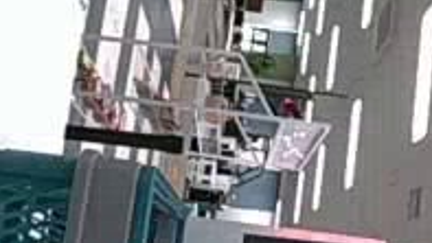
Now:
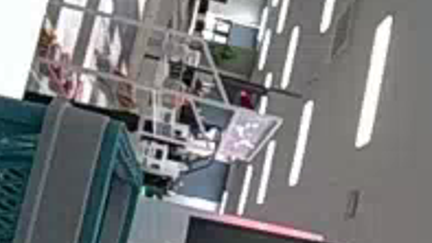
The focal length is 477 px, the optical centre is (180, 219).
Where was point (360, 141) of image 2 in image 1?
[416, 137]
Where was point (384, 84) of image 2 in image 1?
out of view
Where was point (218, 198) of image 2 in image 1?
[272, 207]
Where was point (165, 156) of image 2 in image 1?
[215, 171]
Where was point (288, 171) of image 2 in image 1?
[342, 175]
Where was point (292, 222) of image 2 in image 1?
[352, 226]
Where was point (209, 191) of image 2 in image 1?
[262, 200]
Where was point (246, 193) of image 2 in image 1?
[300, 201]
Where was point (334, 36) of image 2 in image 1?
[376, 31]
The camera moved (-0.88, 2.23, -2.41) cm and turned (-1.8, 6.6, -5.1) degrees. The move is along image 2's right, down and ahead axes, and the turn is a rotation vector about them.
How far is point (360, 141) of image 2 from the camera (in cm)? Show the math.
In image 1: (416, 137)
Lens distortion: small
With the camera's turn undone = (416, 137) rotated by (1.8, -6.6, 5.1) degrees = (359, 144)
Disparity in y = 144 - 141 = 3 px, too small to triangulate
Estimated depth: about 453.0 cm
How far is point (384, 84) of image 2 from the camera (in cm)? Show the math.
In image 1: out of view, so can't triangulate
Estimated depth: about 435.5 cm
